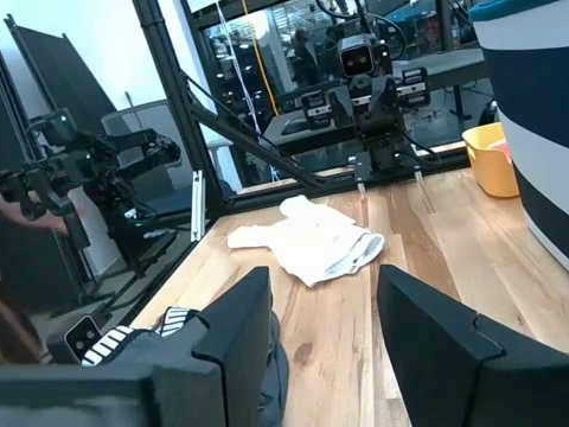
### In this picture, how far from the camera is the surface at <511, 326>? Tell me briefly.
It's roughly 32.0 cm from the lens.

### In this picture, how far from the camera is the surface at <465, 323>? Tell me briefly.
It's roughly 7.0 cm from the lens.

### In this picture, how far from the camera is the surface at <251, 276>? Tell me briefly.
It's roughly 9.7 cm from the lens.

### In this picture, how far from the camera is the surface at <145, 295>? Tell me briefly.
It's roughly 57.1 cm from the lens.

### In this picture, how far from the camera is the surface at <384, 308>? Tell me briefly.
It's roughly 9.5 cm from the lens.

